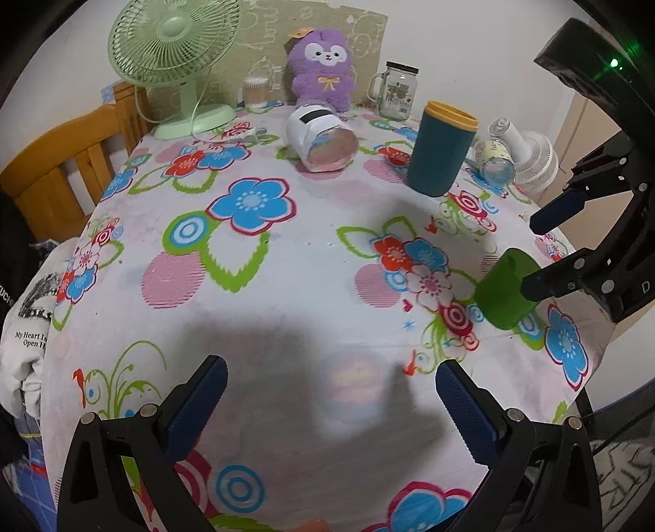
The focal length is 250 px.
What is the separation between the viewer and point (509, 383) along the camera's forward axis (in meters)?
0.140

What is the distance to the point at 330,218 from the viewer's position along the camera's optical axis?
0.220 metres

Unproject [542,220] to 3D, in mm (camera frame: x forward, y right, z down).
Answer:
(138, 164, -50)

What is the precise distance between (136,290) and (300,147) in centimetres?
20.9

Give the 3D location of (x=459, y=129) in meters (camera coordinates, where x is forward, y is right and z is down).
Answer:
(0.191, 0.130, -0.156)

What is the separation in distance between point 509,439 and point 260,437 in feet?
0.378

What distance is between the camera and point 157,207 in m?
0.213

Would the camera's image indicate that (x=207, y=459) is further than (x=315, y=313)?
No

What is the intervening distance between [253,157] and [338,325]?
0.818 ft

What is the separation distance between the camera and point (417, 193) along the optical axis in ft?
0.879

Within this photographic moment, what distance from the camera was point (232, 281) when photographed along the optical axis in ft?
0.555

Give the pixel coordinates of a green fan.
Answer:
[176, 53]

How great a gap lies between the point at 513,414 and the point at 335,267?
0.150 metres

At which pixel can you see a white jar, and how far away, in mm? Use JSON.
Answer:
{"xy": [317, 136], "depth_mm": 218}

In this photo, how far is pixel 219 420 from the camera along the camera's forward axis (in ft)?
0.374

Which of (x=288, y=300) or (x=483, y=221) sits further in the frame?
(x=483, y=221)

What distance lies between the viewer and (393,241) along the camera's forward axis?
0.211 m

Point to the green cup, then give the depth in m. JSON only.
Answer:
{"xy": [505, 288], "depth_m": 0.151}

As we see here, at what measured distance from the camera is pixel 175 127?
0.327 m

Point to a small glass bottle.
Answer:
(497, 160)

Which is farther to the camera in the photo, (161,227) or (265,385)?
(161,227)
